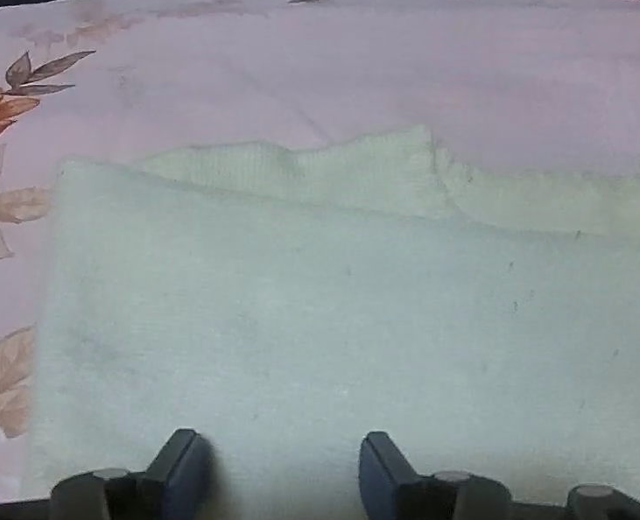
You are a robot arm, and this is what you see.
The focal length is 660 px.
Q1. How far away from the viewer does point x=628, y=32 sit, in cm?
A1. 37 cm from the camera.

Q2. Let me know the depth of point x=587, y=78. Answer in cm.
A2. Around 32 cm.

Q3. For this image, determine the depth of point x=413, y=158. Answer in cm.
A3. Roughly 25 cm from the viewpoint.

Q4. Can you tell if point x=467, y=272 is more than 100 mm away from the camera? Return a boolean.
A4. True

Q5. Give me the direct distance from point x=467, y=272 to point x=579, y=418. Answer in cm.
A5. ~6 cm

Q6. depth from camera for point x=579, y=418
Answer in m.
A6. It's roughly 0.17 m from the lens.

